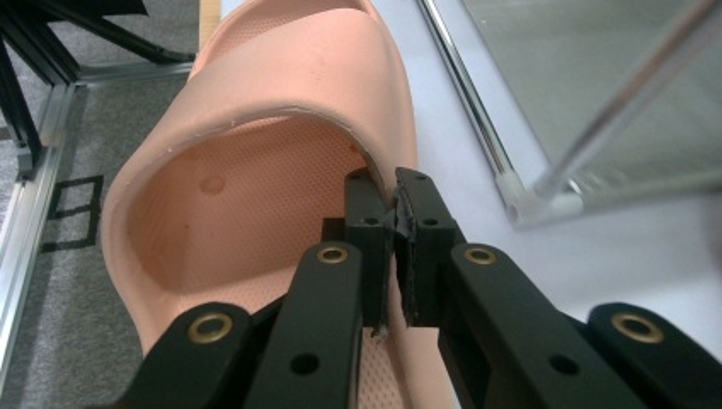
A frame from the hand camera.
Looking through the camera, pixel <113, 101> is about 43.7 in away.
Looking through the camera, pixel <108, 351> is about 30.6 in away.
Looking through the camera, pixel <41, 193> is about 37.0 in away.
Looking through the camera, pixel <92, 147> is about 40.5 in away.
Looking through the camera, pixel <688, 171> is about 7.8 in away.
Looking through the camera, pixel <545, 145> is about 8.2 in away.
